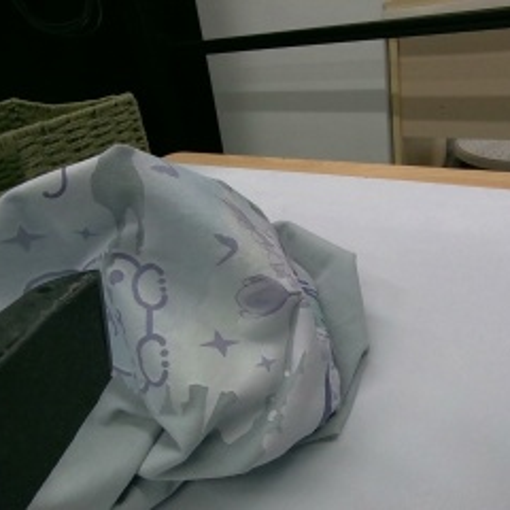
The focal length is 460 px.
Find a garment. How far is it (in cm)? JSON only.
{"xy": [192, 319], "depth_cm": 19.7}
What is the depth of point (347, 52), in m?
1.533
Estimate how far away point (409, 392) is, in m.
0.241
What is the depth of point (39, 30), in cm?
144.5
